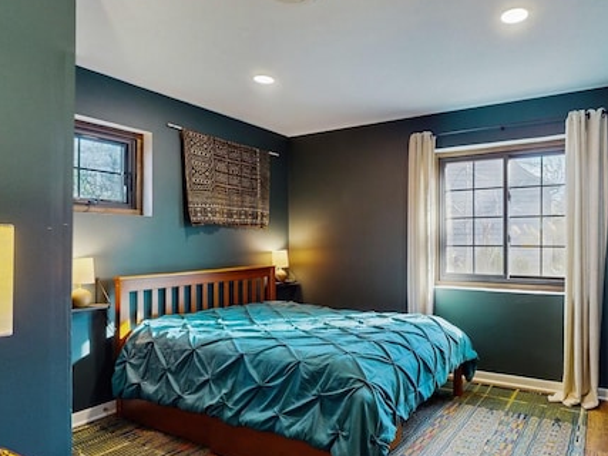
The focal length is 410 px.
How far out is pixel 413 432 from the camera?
270cm

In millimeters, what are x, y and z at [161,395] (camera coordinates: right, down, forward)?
(-892, 1078, 2788)

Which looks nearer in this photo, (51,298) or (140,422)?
(51,298)

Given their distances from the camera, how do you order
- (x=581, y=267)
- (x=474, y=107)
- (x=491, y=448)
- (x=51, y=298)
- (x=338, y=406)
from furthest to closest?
(x=474, y=107)
(x=581, y=267)
(x=491, y=448)
(x=338, y=406)
(x=51, y=298)

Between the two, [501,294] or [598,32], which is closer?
[598,32]

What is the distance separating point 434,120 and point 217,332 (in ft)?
9.04

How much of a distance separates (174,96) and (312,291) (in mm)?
2415

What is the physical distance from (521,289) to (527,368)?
68cm

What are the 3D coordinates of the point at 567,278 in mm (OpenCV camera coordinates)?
(2140, 410, 3079)

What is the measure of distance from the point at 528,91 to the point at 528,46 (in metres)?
0.87

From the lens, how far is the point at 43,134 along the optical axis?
65.6 inches

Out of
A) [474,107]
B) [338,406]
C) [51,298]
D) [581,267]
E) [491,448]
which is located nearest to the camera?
[51,298]

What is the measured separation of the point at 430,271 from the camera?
382cm

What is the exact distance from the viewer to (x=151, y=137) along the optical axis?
3663mm

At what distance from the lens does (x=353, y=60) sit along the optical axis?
284 centimetres

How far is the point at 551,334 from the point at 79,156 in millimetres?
3981

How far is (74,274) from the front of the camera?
2.93 m

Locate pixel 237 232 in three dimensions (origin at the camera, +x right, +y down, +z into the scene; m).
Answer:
(-0.65, 0.06, 4.35)

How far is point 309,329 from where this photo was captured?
292 cm

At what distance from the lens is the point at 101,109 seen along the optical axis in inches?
132

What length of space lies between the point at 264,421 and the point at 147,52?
2402 mm

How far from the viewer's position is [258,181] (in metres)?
4.51
